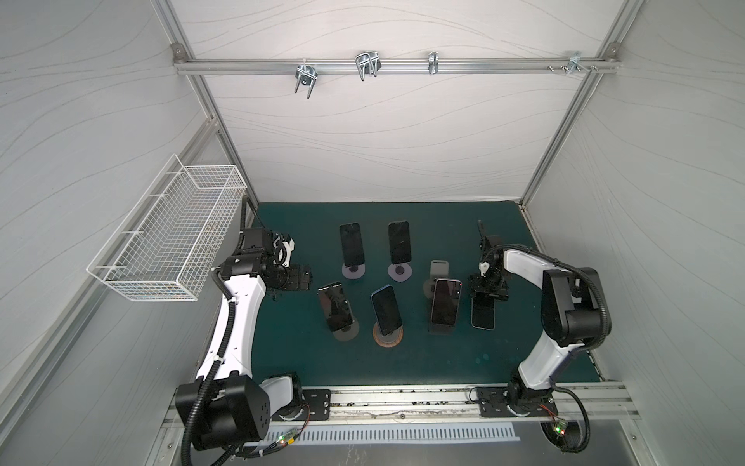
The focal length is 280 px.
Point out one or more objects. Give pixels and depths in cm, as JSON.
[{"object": "purple round phone stand", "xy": [399, 272], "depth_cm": 102.3}, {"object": "blue edged phone", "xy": [384, 304], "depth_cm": 78.4}, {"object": "white vent strip", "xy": [347, 434], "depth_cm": 71.2}, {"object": "dark grey round stand", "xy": [349, 333], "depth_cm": 87.9}, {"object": "grey round stand", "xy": [357, 272], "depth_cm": 102.3}, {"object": "right metal bracket", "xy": [574, 62], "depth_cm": 78.7}]
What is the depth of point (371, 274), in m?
1.02
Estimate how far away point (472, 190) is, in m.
1.25
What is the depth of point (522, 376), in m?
0.66
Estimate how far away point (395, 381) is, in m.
0.80
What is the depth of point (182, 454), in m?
0.35
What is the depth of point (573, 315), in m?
0.50
